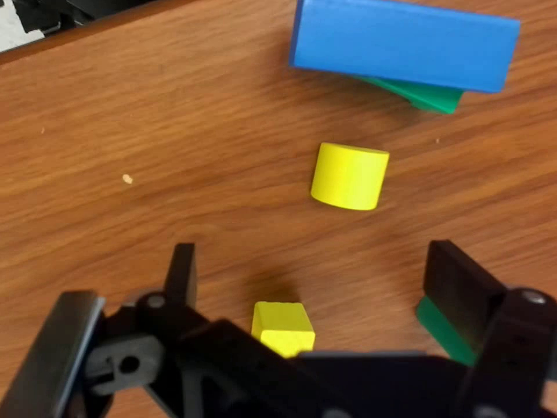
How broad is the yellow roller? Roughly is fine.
34 mm
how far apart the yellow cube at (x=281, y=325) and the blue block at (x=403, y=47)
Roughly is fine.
139 mm
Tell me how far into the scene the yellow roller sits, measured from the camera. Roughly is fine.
208 mm
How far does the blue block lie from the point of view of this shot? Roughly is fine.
161 mm
